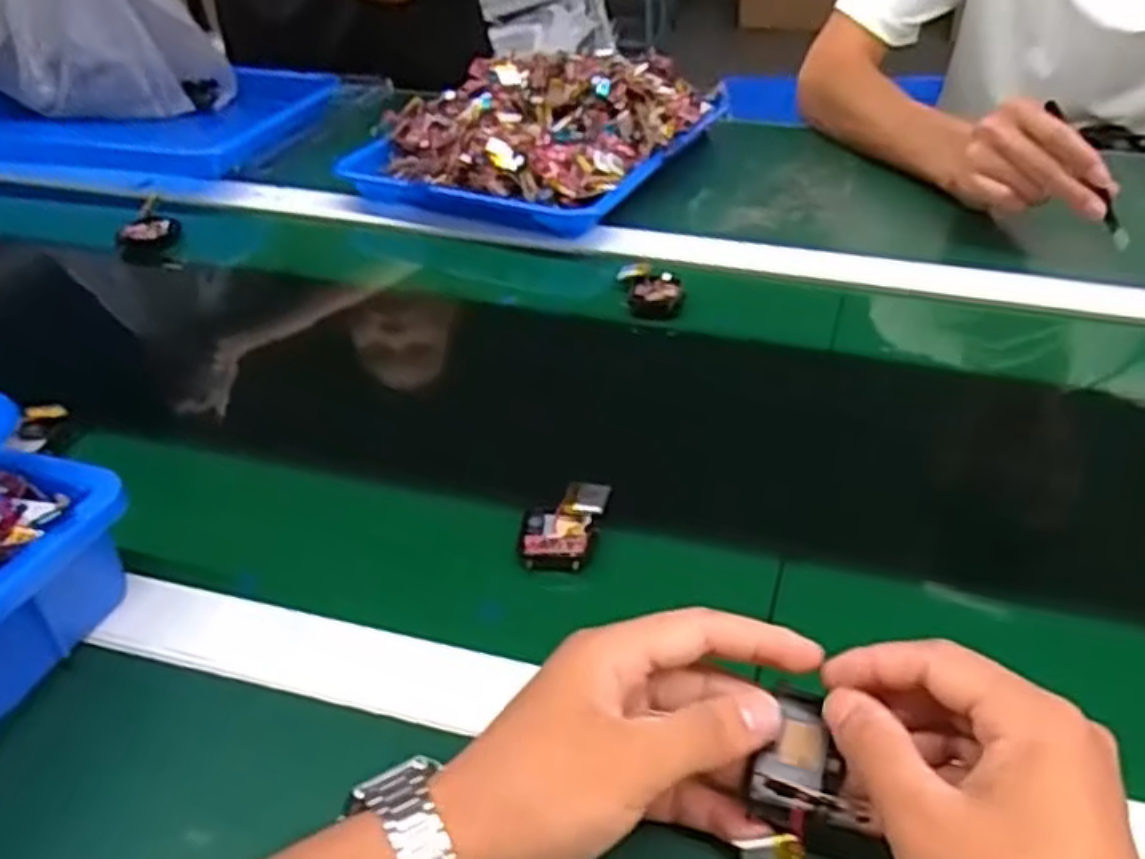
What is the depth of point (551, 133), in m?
0.81
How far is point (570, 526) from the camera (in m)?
0.47
